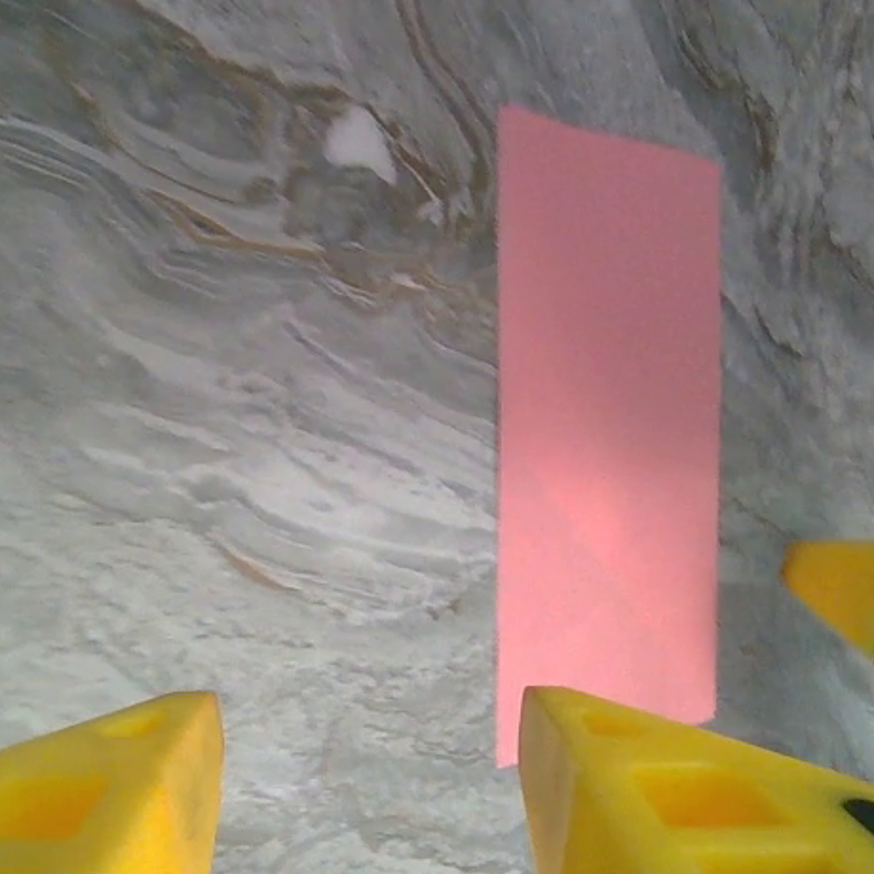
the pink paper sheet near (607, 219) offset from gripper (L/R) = 8.0 centimeters right.
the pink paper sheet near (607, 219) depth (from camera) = 24.7 centimeters.
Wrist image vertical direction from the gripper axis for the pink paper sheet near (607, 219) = Up.
